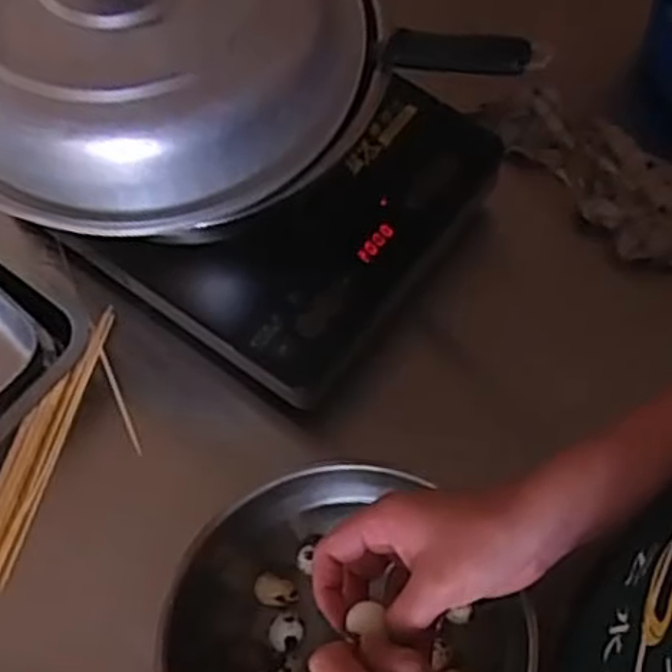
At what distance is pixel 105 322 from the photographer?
0.778m

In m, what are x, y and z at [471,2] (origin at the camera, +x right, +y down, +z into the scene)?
(0.191, -0.444, 1.238)

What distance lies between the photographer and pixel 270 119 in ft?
1.937

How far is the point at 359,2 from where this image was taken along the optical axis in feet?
2.199

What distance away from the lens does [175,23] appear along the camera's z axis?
580mm

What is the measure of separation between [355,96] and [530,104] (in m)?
0.274

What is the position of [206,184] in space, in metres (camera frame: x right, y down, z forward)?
(-0.081, -0.094, 0.593)

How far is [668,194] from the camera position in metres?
0.782

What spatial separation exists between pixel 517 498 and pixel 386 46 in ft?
1.149

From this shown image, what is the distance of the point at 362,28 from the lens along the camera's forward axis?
0.659 meters

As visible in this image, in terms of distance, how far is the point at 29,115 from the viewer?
22.19 inches

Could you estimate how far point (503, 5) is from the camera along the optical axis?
121.9 centimetres

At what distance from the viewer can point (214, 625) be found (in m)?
0.654

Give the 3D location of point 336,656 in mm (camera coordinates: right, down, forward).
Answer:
(1, 170, 440)
